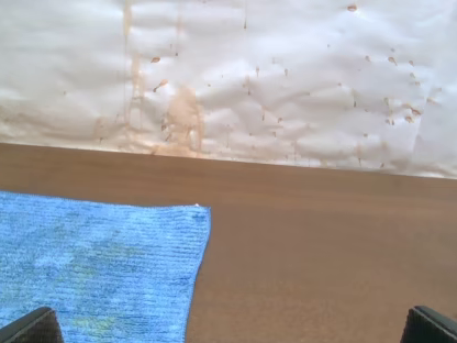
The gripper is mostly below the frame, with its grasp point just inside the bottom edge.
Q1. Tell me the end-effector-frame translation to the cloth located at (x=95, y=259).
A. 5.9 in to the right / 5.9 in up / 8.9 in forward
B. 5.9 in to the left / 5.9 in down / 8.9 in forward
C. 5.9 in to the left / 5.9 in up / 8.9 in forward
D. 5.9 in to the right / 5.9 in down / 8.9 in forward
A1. B

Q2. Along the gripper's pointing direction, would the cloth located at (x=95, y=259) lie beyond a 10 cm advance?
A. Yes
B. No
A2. A

